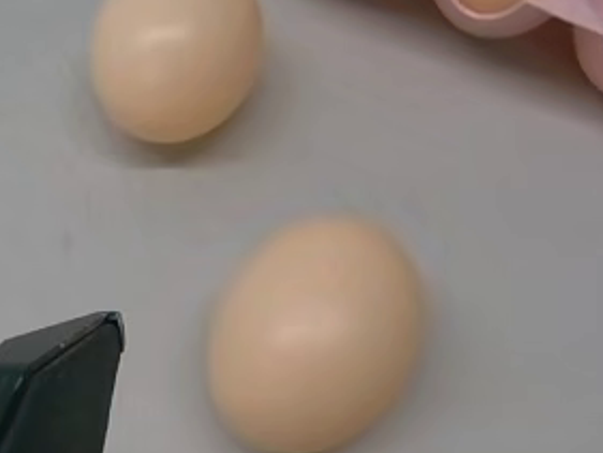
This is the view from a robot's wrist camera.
Comparing pixel 168,413 with pixel 385,211, the nearer to the camera is pixel 168,413.
The difference in camera distance, pixel 533,129 minus pixel 202,1, is 0.031 m.
Pixel 67,215 has a depth from the camera of 0.194 m.
